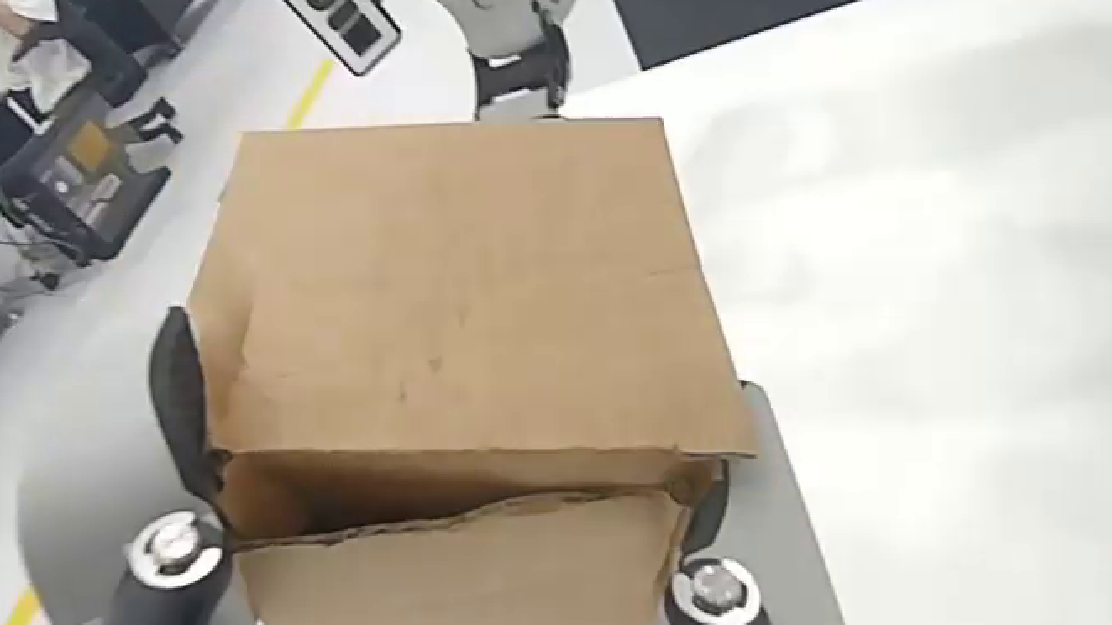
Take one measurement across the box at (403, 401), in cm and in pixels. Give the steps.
Actual span ≈ 7.3 cm
Edges: (207, 412), (737, 383)
Span in the image = sqrt((737 - 207)^2 + (412 - 383)^2) = 531 px
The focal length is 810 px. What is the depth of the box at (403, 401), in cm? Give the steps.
Distance from the camera = focal length * actual span / span in the image = 810 * 7.3 / 531 = 11.1 cm
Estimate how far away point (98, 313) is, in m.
2.756
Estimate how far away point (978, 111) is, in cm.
47.8
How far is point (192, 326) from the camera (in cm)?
11.8
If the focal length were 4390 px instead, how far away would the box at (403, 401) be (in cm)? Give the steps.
Distance from the camera = focal length * actual span / span in the image = 4390 * 7.3 / 531 = 60.4 cm
